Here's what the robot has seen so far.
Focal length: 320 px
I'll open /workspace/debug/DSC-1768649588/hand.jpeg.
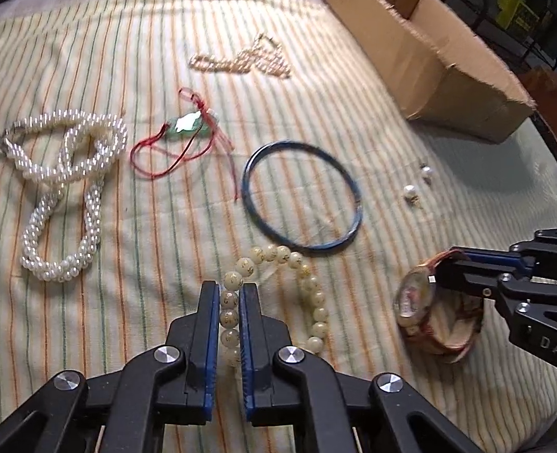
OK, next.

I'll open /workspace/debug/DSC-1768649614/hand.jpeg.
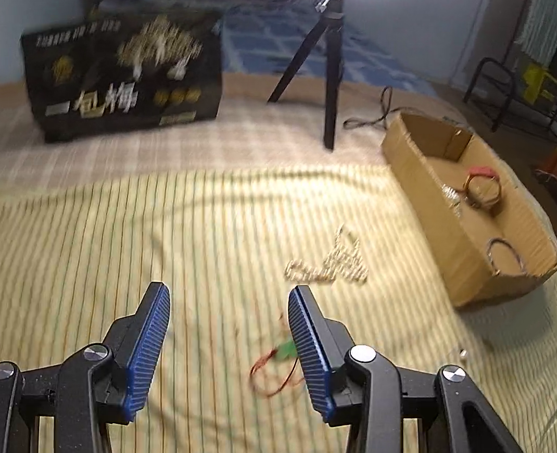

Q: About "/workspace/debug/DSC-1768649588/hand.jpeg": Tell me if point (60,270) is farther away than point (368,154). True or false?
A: false
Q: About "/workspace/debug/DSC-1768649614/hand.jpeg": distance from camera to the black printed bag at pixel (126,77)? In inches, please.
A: 12.1 inches
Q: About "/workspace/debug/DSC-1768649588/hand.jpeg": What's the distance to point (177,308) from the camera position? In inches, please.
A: 5.3 inches
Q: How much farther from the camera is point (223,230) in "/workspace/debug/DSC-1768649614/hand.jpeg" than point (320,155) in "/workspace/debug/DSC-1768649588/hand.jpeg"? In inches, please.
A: 3.5 inches
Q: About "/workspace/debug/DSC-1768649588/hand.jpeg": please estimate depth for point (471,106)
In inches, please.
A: 8.7 inches
